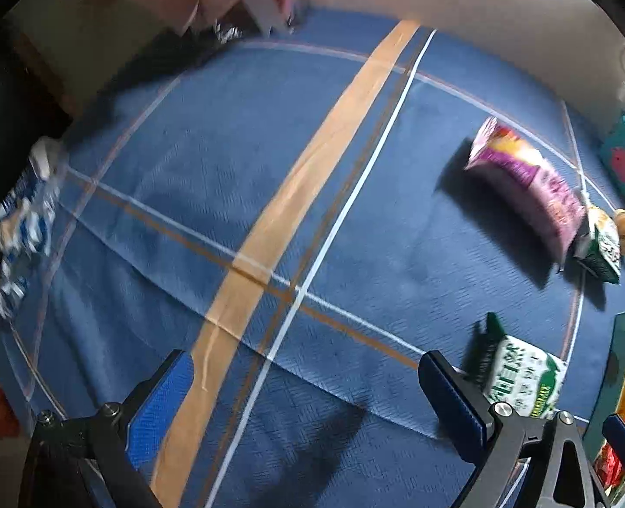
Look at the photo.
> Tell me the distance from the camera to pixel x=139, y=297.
Around 0.155 meters.
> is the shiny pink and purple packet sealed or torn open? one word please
sealed
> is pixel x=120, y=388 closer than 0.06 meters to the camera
Nope.
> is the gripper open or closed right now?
it's open, with a wide gap between the fingers.
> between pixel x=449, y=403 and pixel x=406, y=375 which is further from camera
Pixel x=406, y=375.
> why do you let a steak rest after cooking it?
so it keeps its juices
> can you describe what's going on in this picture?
a gripper with black fingers and blue pads is over a surface covered in blue cloth with tan, brown and white stripes. a few packaged items sit on the right, including a pink and purple packet and some green and white ones. there's also some crinkly clear and blue packaging at the left edge.
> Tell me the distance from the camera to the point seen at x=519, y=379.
Around 0.099 meters.
